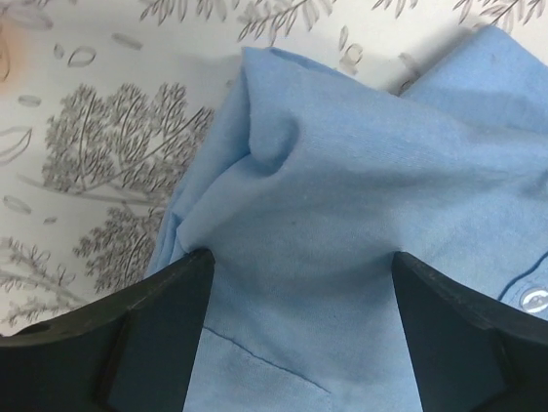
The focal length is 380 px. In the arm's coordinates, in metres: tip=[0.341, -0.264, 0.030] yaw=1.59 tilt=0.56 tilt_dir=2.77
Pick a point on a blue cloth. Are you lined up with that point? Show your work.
Blue cloth: at (484, 174)
Spot straight below the gripper: (300, 260)
Gap right in the image ≈ 0.066 m
Gap up in the image ≈ 0.035 m
Image right, in the arm's axes = (cos(yaw), sin(yaw)) = (cos(1.59), sin(1.59)) = (-0.019, 1.000)
Image up, in the arm's axes = (-sin(yaw), cos(yaw)) = (-1.000, -0.019)
Move = gap right * image right + gap up * image up = 0.066 * (-0.019, 1.000) + 0.035 * (-1.000, -0.019) = (-0.036, 0.065) m
Goal = tip + move = (0.341, -0.264) + (-0.036, 0.065) = (0.305, -0.199) m
Distance to move = sqrt((-0.036)^2 + 0.065^2) = 0.074 m
Lined up (within 0.02 m)? 0.074 >= 0.02, so no
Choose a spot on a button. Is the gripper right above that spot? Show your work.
Button: at (536, 299)
Spot straight below the gripper: (300, 260)
Gap right in the image ≈ 0.109 m
Gap up in the image ≈ -0.028 m
Image right, in the arm's axes = (cos(yaw), sin(yaw)) = (cos(1.59), sin(1.59)) = (-0.019, 1.000)
Image up, in the arm's axes = (-sin(yaw), cos(yaw)) = (-1.000, -0.019)
Move = gap right * image right + gap up * image up = 0.109 * (-0.019, 1.000) + (-0.028) * (-1.000, -0.019) = (0.026, 0.110) m
Goal = tip + move = (0.341, -0.264) + (0.026, 0.110) = (0.367, -0.154) m
Distance to move = sqrt(0.026^2 + 0.110^2) = 0.113 m
Lined up (within 0.02 m)? 0.113 >= 0.02, so no
